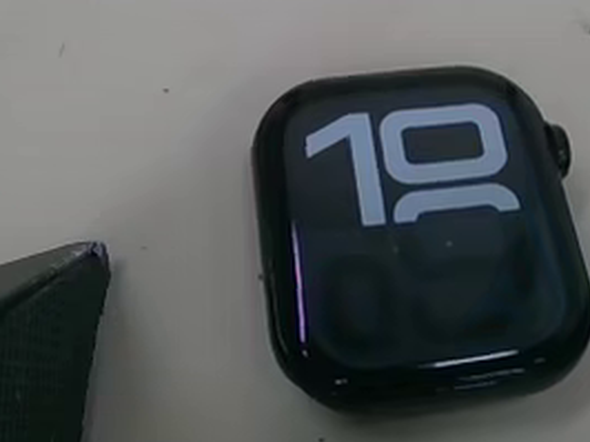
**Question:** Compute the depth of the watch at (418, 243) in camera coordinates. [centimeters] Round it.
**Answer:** Depth: 9 cm.

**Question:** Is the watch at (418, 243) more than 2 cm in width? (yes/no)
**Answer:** Yes

